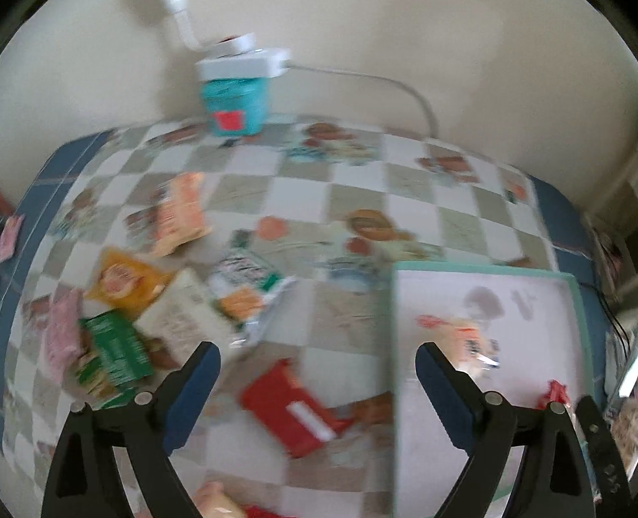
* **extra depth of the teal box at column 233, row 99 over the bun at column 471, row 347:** 4.4 in.
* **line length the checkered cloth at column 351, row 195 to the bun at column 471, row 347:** 7.8 in.
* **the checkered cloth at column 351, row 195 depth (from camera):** 11.0 in.
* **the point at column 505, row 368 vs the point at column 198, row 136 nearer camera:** The point at column 505, row 368.
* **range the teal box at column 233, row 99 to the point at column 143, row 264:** 8.8 in.
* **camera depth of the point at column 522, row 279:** 9.3 in.
